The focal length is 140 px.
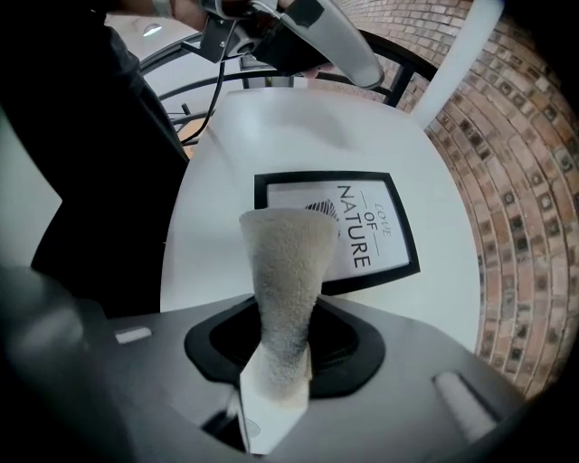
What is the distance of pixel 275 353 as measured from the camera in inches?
3.07

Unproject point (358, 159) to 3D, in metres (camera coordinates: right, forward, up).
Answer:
(0.115, 0.198, 0.114)

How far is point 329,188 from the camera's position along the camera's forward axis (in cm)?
17.5

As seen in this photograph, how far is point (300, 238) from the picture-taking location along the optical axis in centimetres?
8.9

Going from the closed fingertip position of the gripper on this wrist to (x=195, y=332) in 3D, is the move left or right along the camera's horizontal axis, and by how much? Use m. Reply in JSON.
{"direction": "left", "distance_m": 0.035}

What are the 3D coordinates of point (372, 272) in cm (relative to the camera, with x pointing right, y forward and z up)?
(9.9, 14.4, -5.3)

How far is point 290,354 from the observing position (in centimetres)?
7.7

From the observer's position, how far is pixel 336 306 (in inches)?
3.00

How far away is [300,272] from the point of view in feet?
0.285

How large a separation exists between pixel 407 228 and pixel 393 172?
10.4cm

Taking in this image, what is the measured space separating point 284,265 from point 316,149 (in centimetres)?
19.3

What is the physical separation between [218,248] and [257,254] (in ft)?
0.277

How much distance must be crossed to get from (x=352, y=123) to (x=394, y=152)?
4.25 inches

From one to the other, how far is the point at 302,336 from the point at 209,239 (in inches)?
5.54

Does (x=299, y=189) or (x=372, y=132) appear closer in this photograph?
(x=299, y=189)

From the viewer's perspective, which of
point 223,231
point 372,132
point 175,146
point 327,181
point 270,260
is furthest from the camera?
point 372,132

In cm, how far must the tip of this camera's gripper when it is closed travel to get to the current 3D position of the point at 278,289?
2.5

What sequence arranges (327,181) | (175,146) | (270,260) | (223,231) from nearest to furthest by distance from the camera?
(270,260) → (223,231) → (327,181) → (175,146)

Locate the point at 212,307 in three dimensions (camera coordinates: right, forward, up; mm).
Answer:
(-45, 68, -47)

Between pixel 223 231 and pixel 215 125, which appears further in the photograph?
pixel 215 125

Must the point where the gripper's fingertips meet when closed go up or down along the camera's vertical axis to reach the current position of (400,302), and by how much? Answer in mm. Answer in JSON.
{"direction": "down", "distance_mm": 42}

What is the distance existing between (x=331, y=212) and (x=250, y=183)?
113 mm

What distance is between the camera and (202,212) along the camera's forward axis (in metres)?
0.161

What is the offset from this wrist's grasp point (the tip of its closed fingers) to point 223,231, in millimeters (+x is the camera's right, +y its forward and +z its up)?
(-72, 47, 50)

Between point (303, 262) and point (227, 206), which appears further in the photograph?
point (227, 206)

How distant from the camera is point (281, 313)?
82 millimetres

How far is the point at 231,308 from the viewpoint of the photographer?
70 mm
